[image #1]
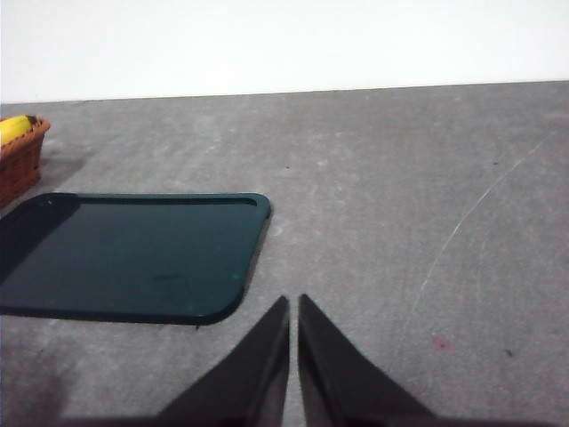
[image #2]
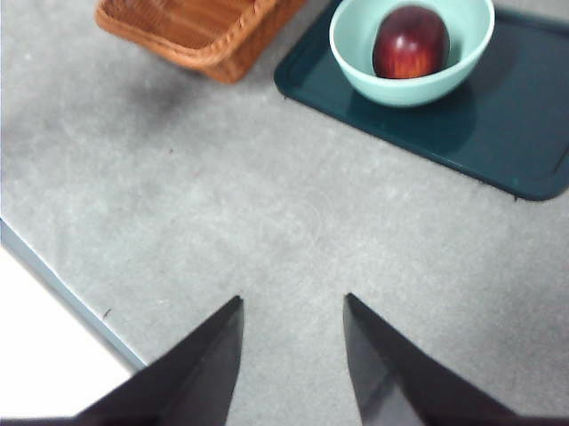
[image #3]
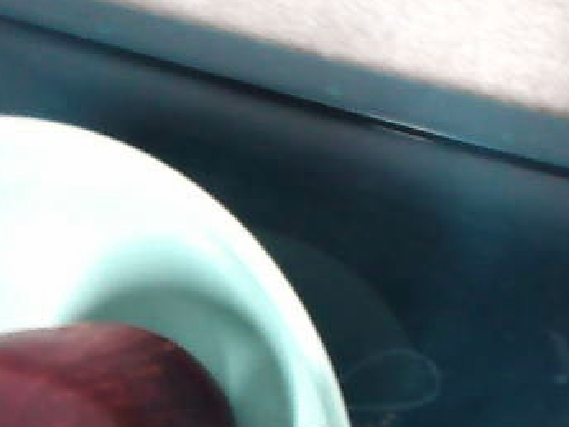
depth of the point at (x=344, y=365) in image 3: 15.8 centimetres
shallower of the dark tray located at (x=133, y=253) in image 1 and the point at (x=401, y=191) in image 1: the dark tray located at (x=133, y=253) in image 1
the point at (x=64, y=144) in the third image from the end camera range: 58.6 centimetres
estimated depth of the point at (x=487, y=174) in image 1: 41.6 centimetres
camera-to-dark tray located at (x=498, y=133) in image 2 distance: 30.8 centimetres
